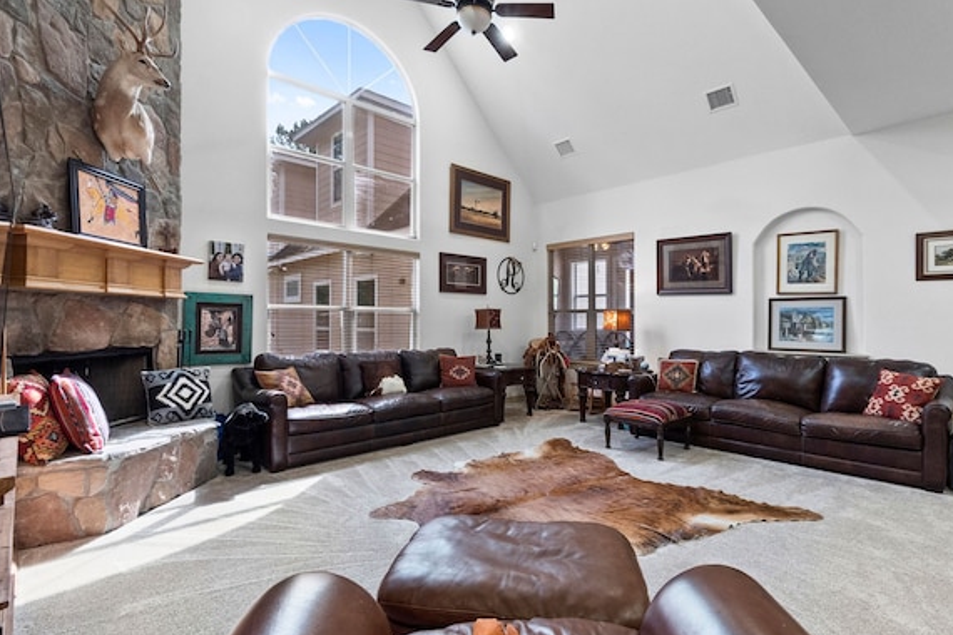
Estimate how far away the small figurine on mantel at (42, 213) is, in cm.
303.1
